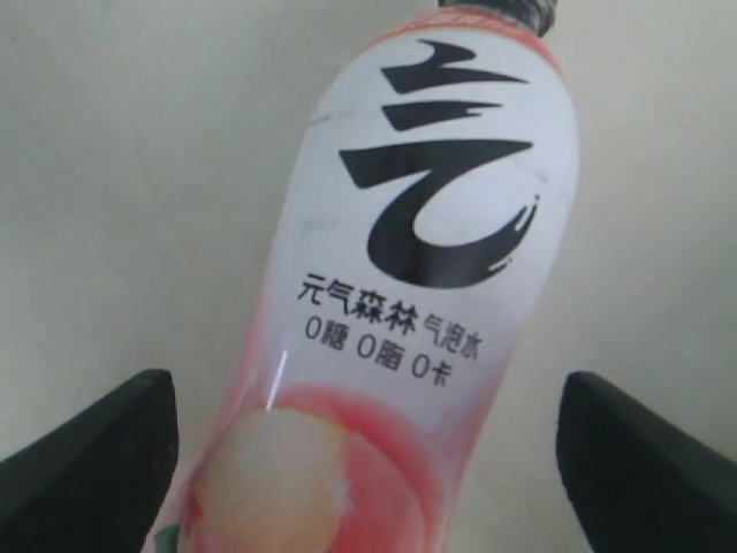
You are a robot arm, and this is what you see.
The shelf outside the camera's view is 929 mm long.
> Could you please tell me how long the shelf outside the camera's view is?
929 mm
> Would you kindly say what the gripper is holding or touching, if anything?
The gripper doesn't appear to be holding or touching anything, as its two dark fingers are apart with nothing gripped between them.
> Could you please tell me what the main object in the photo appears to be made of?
It appears to be made of plastic, with a printed wrap around it.
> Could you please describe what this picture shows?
The picture shows a white and pink bottle with Chinese writing and a picture of a peach-like fruit on it, against a plain pale grey surface, with two dark gripper fingers at the lower edges.
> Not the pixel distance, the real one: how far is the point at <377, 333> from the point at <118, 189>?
12.2 cm
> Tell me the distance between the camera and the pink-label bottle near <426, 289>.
11.0 cm
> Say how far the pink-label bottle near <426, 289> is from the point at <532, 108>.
4.5 cm
